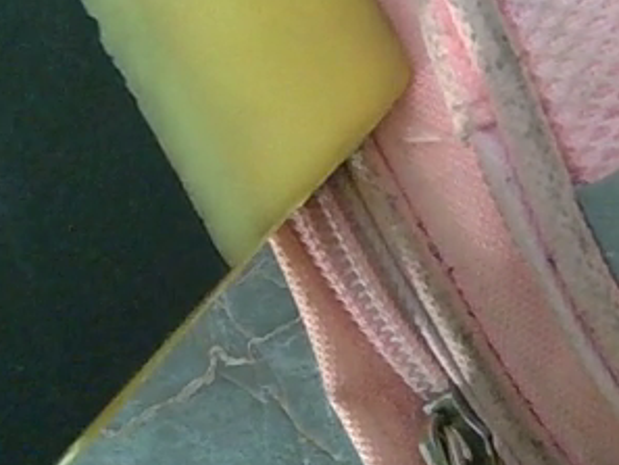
[request] Depth estimate for the metal zip slider located at (457, 453), please.
[reply] around 10.8 centimeters
[request] Depth estimate for pixel (169, 338), please.
[reply] around 7.9 centimeters
[request] Depth estimate for pixel (226, 349), please.
[reply] around 21.4 centimeters
[request] Depth estimate for pixel (117, 286), please.
[reply] around 7.7 centimeters
[request] Depth estimate for pixel (378, 144), please.
[reply] around 10.7 centimeters
[request] Depth estimate for pixel (463, 3), please.
[reply] around 8.8 centimeters
[request] What's the distance from my viewpoint to pixel (386, 78)?
[reply] around 9.7 centimeters
